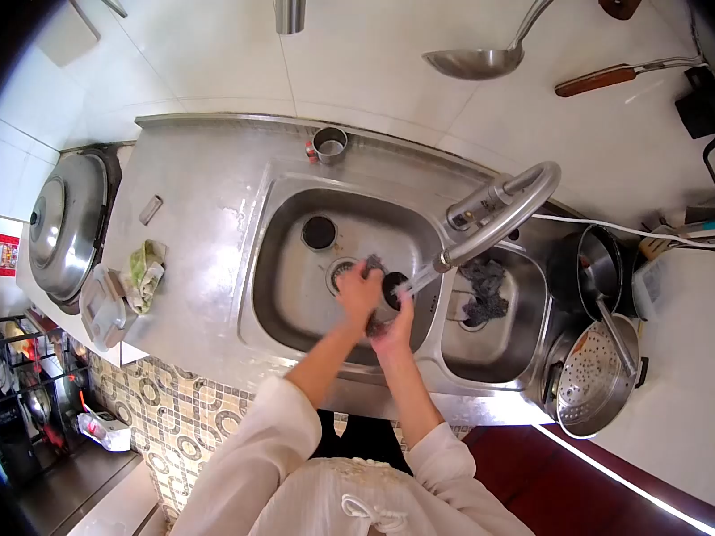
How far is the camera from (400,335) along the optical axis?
1.441 feet

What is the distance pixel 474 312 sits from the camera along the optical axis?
2.322 feet

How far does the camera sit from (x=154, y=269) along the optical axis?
50.5cm

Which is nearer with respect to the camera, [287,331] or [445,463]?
[445,463]

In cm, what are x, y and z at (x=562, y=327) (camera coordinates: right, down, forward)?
(55.9, 15.7, 58.8)

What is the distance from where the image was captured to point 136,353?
0.736 metres

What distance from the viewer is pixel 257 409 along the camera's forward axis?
271 millimetres

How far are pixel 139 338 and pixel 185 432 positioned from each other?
3.932 ft

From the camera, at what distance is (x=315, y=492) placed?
0.700 ft

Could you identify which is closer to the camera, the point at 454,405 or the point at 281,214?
the point at 454,405

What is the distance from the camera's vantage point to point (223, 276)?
1.784ft

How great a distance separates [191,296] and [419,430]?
21.07 inches

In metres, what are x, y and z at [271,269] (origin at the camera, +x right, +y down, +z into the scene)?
(-0.228, 0.003, 0.708)

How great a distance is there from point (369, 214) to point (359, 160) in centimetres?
16.0

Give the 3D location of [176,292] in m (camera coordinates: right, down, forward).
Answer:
(-0.420, 0.049, 0.537)

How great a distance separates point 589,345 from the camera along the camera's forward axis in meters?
0.568

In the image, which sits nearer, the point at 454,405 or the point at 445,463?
the point at 445,463

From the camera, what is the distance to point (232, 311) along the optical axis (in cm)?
53.8

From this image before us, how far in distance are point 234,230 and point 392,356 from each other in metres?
0.413

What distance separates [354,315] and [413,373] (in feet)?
0.437

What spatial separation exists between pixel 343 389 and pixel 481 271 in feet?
1.533
